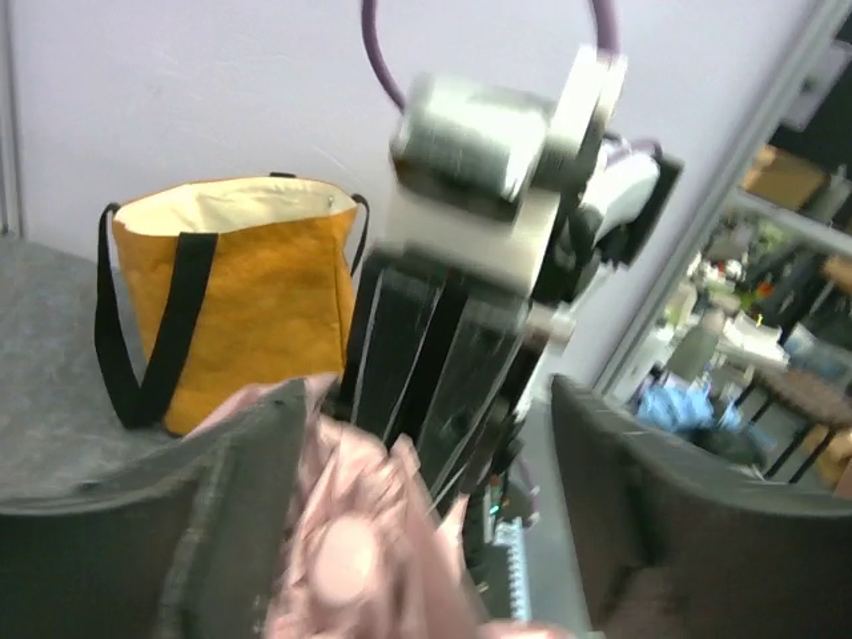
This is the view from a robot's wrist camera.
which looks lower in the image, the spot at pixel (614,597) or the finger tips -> The spot at pixel (614,597) is lower in the image.
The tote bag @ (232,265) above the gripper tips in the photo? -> Yes.
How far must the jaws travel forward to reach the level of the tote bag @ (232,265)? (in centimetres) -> Something like 27.7 centimetres.
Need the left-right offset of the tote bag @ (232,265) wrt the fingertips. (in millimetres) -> Approximately 187 millimetres to the left.
